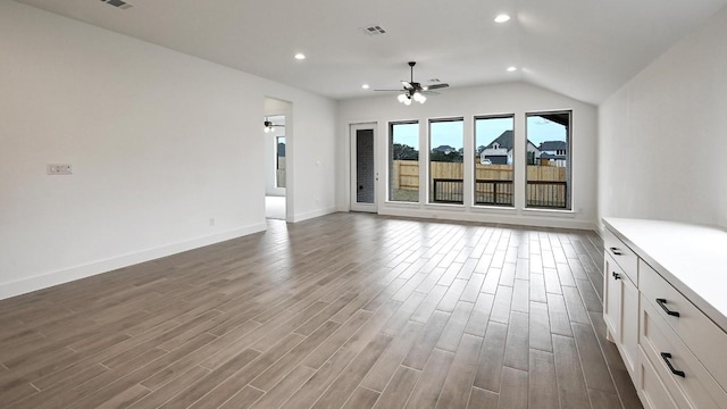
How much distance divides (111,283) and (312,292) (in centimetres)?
227

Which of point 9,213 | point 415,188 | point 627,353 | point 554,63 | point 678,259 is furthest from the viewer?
point 415,188

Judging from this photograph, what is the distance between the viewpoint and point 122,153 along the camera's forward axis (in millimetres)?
4508

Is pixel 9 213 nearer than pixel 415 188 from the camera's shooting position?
Yes

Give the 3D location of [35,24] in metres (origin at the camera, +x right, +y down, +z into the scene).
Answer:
(-3.35, -1.84, 3.67)

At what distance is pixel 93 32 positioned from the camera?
164 inches

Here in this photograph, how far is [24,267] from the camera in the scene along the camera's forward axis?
366 cm

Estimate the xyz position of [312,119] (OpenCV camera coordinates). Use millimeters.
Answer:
(-1183, -1981, 8406)

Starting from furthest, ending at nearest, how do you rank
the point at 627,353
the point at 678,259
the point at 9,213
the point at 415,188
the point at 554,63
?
the point at 415,188, the point at 554,63, the point at 9,213, the point at 627,353, the point at 678,259

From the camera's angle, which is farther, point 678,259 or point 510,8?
point 510,8

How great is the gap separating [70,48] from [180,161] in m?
1.77

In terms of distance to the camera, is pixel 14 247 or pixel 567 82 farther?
pixel 567 82

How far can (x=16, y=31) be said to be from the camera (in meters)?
3.54

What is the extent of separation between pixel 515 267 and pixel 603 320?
1.55 metres

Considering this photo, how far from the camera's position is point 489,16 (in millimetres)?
3967

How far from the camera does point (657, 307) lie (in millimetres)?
1565

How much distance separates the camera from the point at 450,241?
5832 millimetres

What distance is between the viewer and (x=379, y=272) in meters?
4.18

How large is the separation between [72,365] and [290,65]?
4993 mm

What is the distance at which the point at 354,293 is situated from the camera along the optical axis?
137 inches

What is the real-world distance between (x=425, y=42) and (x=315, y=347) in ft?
13.5

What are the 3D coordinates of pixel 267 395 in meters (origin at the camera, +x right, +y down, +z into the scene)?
(-0.52, 1.04, 1.95)

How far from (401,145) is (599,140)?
4125mm
